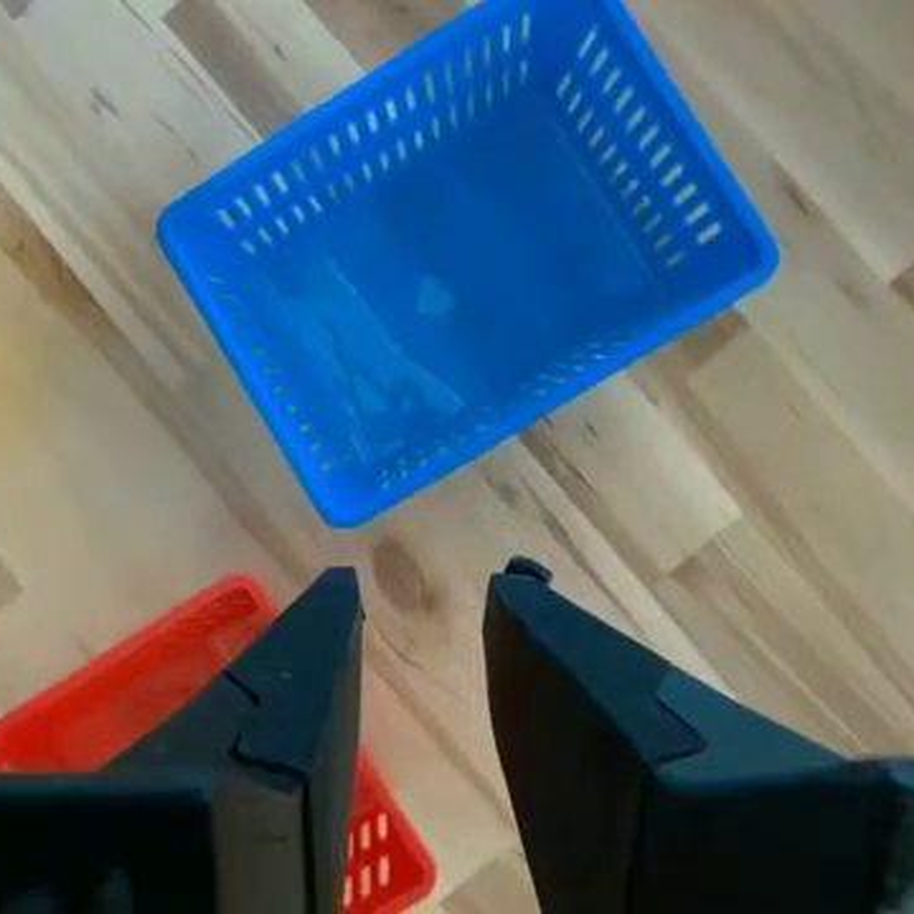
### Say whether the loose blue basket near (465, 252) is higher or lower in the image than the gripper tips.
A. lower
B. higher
B

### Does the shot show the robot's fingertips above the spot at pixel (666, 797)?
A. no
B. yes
B

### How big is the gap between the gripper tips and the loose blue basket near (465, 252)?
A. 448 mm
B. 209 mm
B

